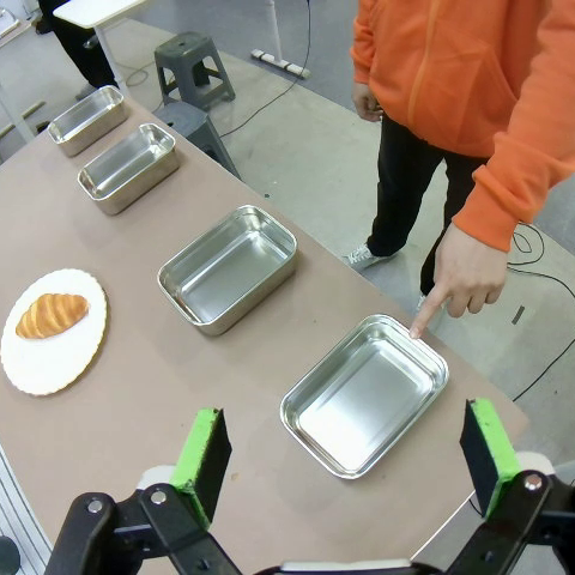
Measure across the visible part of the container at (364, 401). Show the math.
Physical size: about 18.8 cm
Edge pixels: (309, 451), (420, 340)
Size in pixels = sqrt((420 - 309)^2 + (451 - 340)^2) = 157 px
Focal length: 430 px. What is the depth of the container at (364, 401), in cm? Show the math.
Distance = focal length * physical size / size in pixels = 430 * 18.8 / 157 = 51.5 cm
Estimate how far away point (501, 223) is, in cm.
46.6
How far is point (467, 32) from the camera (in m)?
0.560
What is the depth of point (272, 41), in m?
2.643
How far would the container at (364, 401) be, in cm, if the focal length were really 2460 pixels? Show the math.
Distance = focal length * physical size / size in pixels = 2460 * 18.8 / 157 = 294.6 cm
